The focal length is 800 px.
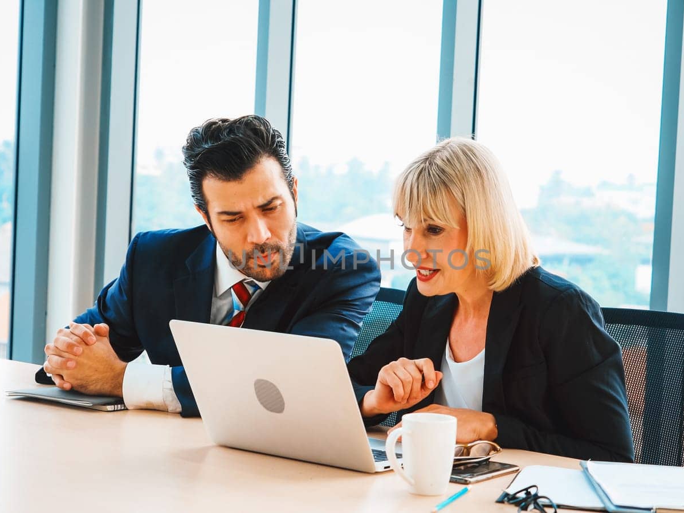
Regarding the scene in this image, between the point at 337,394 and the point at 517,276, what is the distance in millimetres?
646

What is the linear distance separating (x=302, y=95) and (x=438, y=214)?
155 centimetres

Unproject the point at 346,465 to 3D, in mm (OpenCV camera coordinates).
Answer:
(7, 329, 1260)

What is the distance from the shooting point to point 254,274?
1.94 m

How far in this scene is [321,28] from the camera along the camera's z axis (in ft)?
10.1

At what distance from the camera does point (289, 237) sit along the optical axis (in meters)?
1.96

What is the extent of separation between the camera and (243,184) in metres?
1.92

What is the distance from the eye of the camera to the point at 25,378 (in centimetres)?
193

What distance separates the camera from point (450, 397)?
68.8 inches

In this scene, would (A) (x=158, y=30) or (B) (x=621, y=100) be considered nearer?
(B) (x=621, y=100)

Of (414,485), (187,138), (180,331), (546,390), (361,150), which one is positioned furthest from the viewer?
(361,150)

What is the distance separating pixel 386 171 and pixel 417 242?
1232 millimetres

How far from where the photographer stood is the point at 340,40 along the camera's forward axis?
3030 millimetres

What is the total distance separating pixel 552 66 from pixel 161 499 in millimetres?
2013

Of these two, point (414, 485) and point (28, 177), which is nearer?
point (414, 485)

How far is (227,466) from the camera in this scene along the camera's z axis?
1255 mm

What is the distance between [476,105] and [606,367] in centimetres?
142

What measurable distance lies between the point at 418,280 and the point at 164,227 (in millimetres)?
1952

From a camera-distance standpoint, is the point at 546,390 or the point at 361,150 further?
the point at 361,150

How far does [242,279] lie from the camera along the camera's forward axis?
1971 millimetres

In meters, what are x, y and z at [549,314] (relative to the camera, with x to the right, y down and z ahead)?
(0.42, 0.12, 1.60)

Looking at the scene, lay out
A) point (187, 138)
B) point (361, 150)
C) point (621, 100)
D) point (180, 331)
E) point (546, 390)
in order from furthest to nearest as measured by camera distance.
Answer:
point (361, 150) > point (621, 100) > point (187, 138) > point (546, 390) > point (180, 331)

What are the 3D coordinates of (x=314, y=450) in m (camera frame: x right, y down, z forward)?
(-0.04, 0.31, 1.28)
